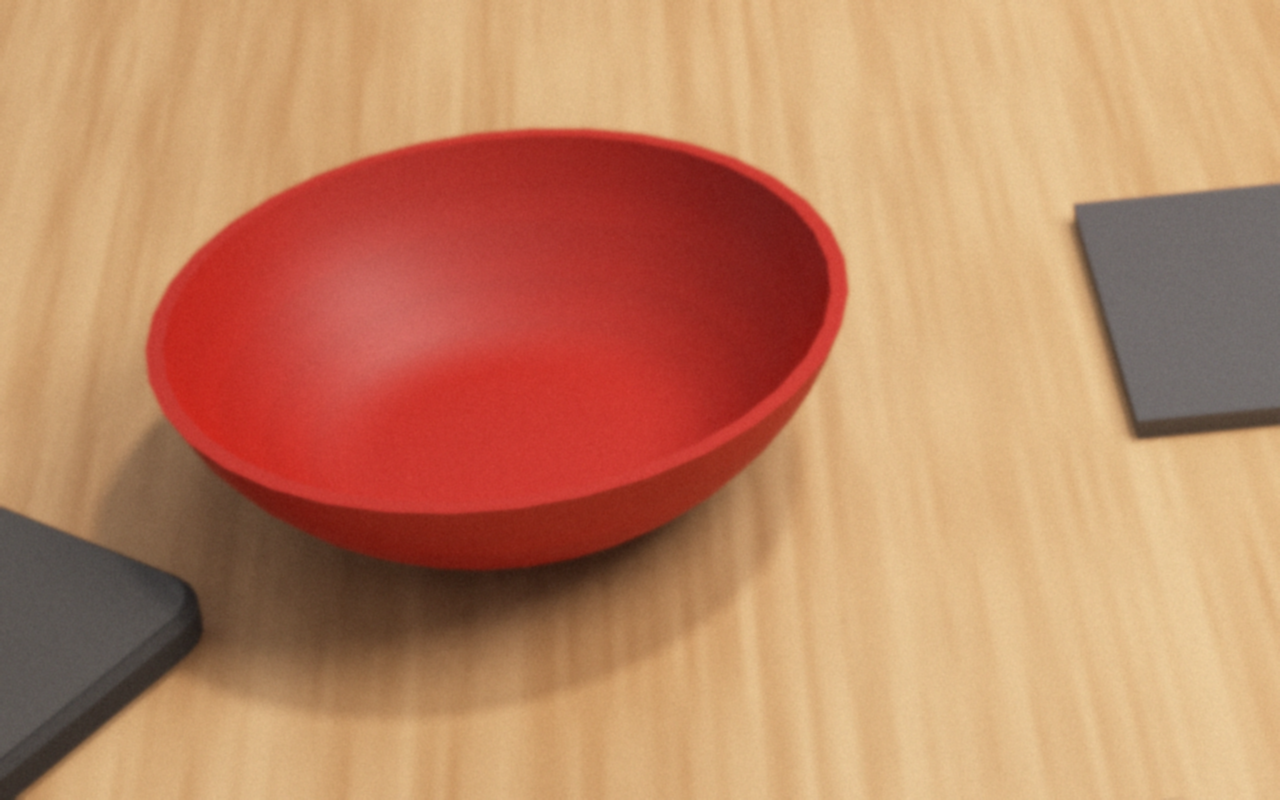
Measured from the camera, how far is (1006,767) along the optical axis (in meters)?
0.49

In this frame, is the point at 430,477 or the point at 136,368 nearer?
the point at 430,477

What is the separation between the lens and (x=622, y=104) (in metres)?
0.67

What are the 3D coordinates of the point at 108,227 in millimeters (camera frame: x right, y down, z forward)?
(-105, -34, 645)

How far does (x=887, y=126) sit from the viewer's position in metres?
0.65

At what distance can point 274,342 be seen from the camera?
0.57 meters

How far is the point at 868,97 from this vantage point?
0.66 m

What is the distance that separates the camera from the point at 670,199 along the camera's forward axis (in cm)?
58.6

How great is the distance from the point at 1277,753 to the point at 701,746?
8.6 cm

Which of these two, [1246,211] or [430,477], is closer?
[430,477]

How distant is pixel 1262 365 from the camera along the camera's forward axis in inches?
22.13

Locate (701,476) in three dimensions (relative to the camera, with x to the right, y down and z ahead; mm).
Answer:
(10, 12, 511)

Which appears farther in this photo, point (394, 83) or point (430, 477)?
point (394, 83)

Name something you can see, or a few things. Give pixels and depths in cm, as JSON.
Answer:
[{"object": "bowl", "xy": [500, 342], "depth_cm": 58.9}]

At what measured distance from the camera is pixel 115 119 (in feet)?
2.24

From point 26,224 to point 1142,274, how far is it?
0.22 meters

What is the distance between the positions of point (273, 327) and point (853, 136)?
135 mm

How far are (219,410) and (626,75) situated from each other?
15.7cm
